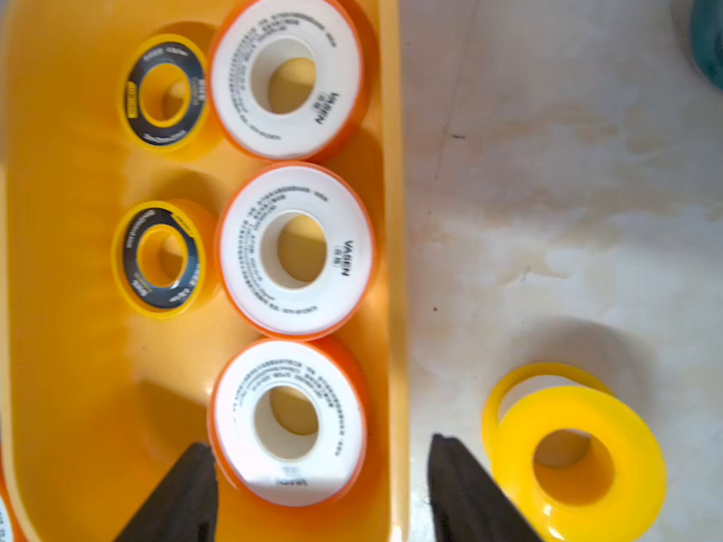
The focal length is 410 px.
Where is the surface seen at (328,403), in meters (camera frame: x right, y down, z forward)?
(-0.015, 0.053, 0.181)

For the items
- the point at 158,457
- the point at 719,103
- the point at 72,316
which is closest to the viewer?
the point at 719,103

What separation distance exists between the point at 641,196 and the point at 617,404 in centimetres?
7.8

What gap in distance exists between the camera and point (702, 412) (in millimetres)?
180

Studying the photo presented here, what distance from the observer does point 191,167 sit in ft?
0.688

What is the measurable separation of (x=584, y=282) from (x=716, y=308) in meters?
0.047

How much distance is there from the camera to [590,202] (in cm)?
17.9

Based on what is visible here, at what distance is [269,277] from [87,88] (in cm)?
12.6

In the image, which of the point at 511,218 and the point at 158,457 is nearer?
the point at 511,218

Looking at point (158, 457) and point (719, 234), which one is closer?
point (719, 234)

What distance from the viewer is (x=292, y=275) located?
195mm

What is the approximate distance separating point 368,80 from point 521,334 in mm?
124

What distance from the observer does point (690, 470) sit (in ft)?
0.601

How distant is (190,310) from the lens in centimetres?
20.0

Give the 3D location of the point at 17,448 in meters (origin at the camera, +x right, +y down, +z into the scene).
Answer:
(-0.148, 0.071, 0.167)

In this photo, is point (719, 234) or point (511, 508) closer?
point (511, 508)

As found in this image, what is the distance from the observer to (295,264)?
7.74 inches

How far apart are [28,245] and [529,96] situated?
0.755 feet

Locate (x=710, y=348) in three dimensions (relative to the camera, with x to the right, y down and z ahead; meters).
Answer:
(0.137, 0.028, 0.178)

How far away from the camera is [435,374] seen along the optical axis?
19.6 cm

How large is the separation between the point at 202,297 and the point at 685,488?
221mm

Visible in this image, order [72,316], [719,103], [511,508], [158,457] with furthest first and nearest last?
[158,457] > [72,316] > [719,103] > [511,508]

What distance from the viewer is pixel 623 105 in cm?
17.4
